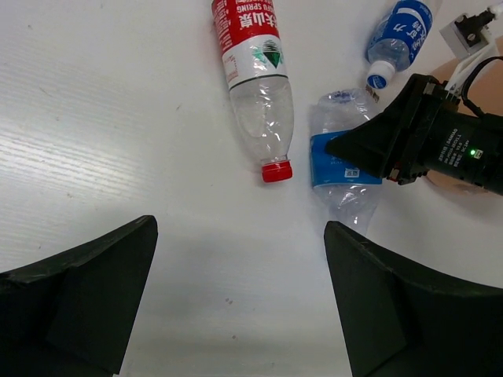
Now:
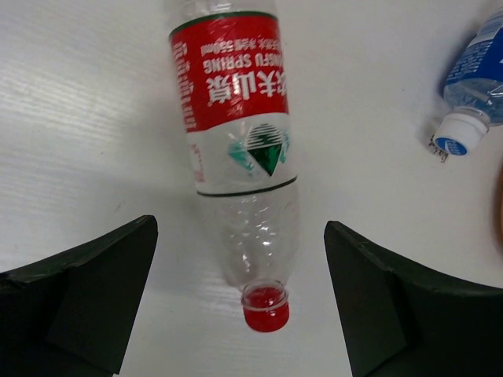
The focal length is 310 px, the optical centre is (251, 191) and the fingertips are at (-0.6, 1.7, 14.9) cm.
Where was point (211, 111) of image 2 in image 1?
[242, 32]
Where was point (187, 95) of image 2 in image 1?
[226, 28]
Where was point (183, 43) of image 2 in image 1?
[224, 0]
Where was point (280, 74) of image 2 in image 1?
[275, 19]
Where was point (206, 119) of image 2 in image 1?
[239, 37]
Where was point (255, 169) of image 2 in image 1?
[267, 63]
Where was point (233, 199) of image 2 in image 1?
[256, 81]
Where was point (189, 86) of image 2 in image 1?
[227, 23]
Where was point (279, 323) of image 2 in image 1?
[285, 175]
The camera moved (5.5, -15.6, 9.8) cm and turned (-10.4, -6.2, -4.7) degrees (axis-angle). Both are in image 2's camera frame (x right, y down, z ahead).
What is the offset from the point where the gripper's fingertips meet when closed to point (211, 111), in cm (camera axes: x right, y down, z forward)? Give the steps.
Same point in image 1: (242, 32)
Lens distortion: small
Corrected for the turn = (242, 32) rotated by (10.4, 6.2, 4.7) degrees = (294, -47)
Disparity in y = -47 − 111 = -158 px
Pixels from centre = -47 − 191 = -238 px
Depth = (focal length × move down − pixels from centre × move ahead) ÷ disparity = (310 × (-15.6) − (-238) × 9.8) ÷ (-158) = (-4836 − (-2332.4)) ÷ (-158) = -2503.6 ÷ (-158) = 15.8 cm
Right of the camera = (x − centre x) × depth ÷ focal length = (211 − 251) × 15.8 ÷ 310 = -2.0 cm
Down from the camera = (y − centre y) × depth ÷ focal length = (111 − 191) × 15.8 ÷ 310 = -4.1 cm
Offset = (right, down, depth) − fingertips = (-2.0, -4.1, 15.8) − (-0.6, 1.7, 14.9) = (-1.4, -5.8, 0.9) cm
Between the fingers? no
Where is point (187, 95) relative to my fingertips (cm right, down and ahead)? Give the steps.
Same point in image 1: (226, 28)
Lens distortion: small
Corrected for the turn = (226, 28) rotated by (10.4, 6.2, 4.7) degrees = (276, -53)
Disparity in y = -53 − 95 = -148 px
Pixels from centre = -53 − 191 = -244 px
Depth = (focal length × move down − pixels from centre × move ahead) ÷ disparity = (310 × (-15.6) − (-244) × 9.8) ÷ (-148) = (-4836 − (-2391.2)) ÷ (-148) = -2444.8 ÷ (-148) = 16.5 cm
Right of the camera = (x − centre x) × depth ÷ focal length = (187 − 251) × 16.5 ÷ 310 = -3.4 cm
Down from the camera = (y − centre y) × depth ÷ focal length = (95 − 191) × 16.5 ÷ 310 = -5.1 cm
Offset = (right, down, depth) − fingertips = (-3.4, -5.1, 16.5) − (-0.6, 1.7, 14.9) = (-2.8, -6.8, 1.6) cm
Between the fingers? no
